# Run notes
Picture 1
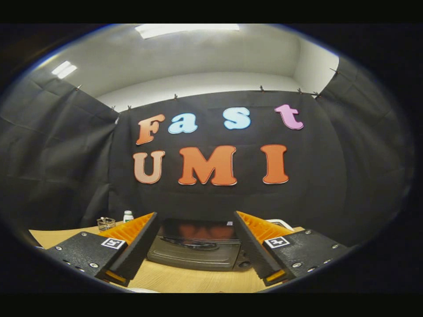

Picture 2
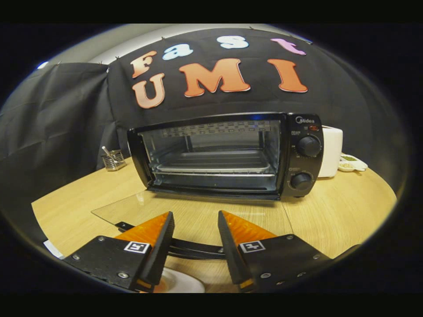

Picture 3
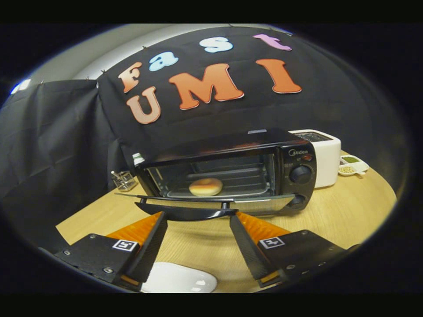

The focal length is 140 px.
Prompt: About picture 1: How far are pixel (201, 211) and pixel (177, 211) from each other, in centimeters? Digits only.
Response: 16.9

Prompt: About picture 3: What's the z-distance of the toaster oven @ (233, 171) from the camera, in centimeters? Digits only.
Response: 41.2

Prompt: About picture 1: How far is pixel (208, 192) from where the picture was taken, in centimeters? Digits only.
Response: 86.8

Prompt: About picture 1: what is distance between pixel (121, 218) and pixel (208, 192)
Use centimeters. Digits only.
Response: 83.2

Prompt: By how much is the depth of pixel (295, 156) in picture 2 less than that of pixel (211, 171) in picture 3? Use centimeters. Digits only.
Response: 26.4

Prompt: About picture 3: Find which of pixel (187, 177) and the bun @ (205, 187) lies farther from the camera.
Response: pixel (187, 177)

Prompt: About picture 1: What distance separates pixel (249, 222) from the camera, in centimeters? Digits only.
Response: 11.6

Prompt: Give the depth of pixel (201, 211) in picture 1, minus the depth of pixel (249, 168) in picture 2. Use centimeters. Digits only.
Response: 59.4

